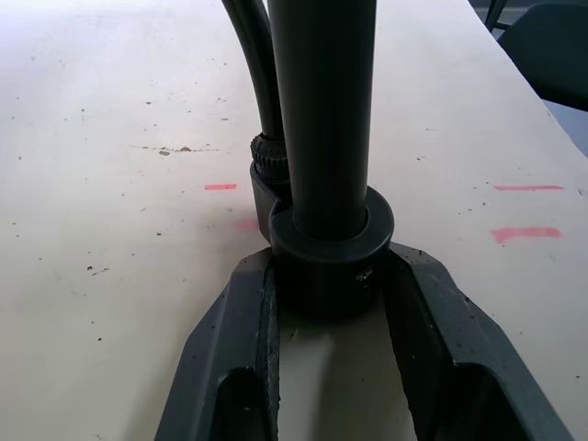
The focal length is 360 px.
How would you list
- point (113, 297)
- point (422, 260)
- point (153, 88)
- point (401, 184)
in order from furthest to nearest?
point (153, 88), point (401, 184), point (113, 297), point (422, 260)

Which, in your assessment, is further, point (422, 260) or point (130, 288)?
point (130, 288)

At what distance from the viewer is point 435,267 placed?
0.08 m

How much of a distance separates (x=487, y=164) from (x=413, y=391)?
3.68 inches

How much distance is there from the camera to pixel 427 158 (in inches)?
5.31

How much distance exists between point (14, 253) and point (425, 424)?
12.3 centimetres

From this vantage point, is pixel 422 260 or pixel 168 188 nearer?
pixel 422 260

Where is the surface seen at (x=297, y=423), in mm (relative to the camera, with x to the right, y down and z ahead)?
(0, 44, 79)

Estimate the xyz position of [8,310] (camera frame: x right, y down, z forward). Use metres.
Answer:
(-0.079, 0.024, 0.098)

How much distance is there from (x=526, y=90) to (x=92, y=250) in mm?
187

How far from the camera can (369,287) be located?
8.3 cm

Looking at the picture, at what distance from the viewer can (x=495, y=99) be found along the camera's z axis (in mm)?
158

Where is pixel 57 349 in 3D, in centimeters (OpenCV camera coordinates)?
(-6.1, 3.2, 9.1)

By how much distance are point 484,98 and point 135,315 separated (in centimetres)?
16.2

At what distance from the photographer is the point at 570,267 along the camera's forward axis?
10.2 cm

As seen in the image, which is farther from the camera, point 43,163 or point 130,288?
point 43,163

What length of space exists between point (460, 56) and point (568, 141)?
0.07m

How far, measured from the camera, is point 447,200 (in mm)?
121

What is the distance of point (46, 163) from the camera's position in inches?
5.57

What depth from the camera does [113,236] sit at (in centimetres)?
11.5

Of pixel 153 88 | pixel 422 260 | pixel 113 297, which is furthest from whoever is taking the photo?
pixel 153 88

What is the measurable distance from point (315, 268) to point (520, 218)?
0.257ft

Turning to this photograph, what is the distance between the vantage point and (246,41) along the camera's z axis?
7.6cm
